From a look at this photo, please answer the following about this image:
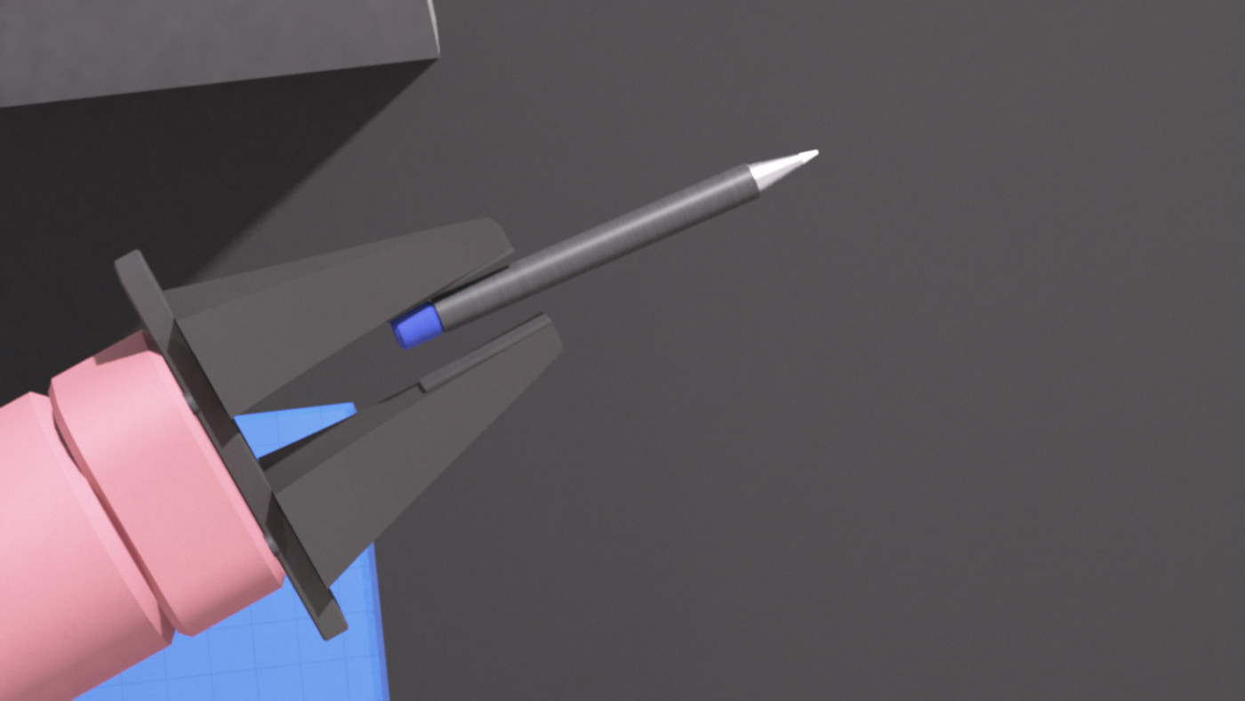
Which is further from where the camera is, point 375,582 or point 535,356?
point 375,582

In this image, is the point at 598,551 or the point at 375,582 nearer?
the point at 375,582

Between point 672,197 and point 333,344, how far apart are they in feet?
0.254

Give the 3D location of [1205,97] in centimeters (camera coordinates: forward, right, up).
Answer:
(163.7, 29.5, 12.8)

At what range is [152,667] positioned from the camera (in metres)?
0.838

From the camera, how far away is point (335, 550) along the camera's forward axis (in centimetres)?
66.3

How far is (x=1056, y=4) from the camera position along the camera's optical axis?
1.647 m

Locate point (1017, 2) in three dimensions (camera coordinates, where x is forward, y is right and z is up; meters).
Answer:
(1.647, 0.201, 0.177)

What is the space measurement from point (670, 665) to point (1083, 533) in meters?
0.214

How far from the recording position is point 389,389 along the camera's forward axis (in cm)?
161.1

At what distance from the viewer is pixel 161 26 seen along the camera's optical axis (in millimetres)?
1538

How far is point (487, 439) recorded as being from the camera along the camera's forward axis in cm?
160.6

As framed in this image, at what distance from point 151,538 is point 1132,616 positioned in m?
1.011

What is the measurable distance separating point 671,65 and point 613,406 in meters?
0.178

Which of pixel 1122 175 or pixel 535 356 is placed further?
pixel 1122 175

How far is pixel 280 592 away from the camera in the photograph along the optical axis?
2.761 ft

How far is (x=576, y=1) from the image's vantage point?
5.409 ft
